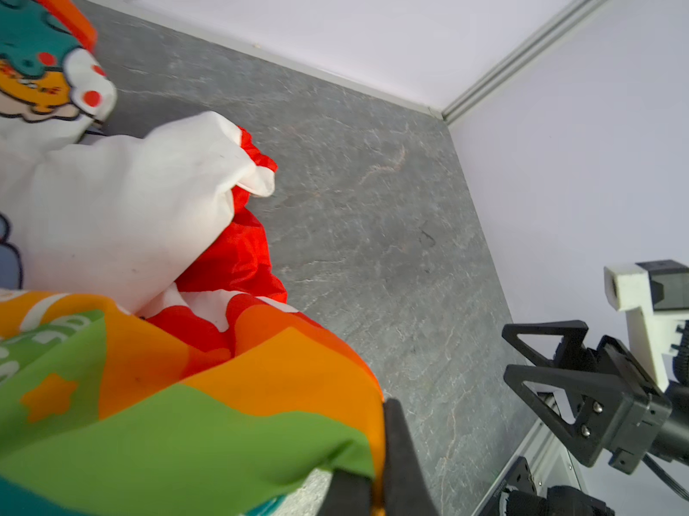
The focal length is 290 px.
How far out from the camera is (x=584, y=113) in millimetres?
561

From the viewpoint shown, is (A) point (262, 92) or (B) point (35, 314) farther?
(A) point (262, 92)

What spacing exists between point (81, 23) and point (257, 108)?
0.18 m

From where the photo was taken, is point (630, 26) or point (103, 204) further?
point (630, 26)

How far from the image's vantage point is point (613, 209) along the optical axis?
0.54 meters

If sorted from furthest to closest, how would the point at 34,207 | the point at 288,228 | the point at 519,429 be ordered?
the point at 519,429 → the point at 288,228 → the point at 34,207

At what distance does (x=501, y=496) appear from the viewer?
46.4 cm

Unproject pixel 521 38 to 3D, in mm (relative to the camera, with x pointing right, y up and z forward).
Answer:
(388, 449, 595)

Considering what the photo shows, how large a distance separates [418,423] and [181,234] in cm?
38.8

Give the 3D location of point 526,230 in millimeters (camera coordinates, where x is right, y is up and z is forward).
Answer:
(447, 62, 668)

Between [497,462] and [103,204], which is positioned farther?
[497,462]

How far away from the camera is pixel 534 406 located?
22.4cm

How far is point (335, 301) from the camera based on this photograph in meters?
0.40

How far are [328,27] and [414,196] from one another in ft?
1.00

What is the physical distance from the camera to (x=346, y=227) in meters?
0.45

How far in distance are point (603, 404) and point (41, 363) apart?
0.31 meters

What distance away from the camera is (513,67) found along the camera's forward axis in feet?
2.08

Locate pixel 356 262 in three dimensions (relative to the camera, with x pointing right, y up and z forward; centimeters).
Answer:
(2.1, -0.7, 44.2)

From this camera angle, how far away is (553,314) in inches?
25.27

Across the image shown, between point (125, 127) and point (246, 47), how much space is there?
226 mm

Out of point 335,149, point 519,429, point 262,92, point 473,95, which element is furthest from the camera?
point 473,95

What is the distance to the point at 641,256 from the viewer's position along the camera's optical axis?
0.52 m

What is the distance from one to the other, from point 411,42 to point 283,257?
45.8cm
